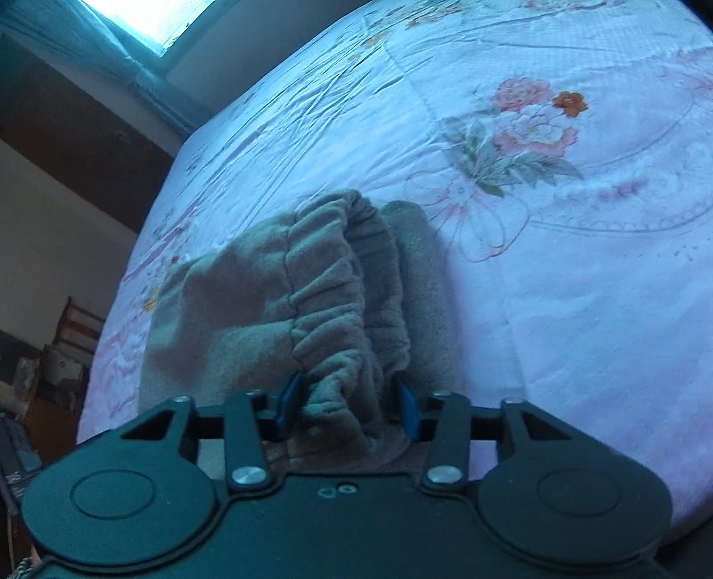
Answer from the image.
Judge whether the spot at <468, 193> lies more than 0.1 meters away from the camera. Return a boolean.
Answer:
True
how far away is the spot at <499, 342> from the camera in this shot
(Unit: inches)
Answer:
Approx. 6.3 inches
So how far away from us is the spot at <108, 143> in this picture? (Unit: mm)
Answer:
Approx. 1602 millimeters
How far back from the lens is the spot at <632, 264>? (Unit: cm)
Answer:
Approx. 12.5 centimeters
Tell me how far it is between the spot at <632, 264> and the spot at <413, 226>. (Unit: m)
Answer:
Approx. 0.130 meters
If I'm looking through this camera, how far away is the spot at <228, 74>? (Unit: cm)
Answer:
Approx. 140.0 centimeters
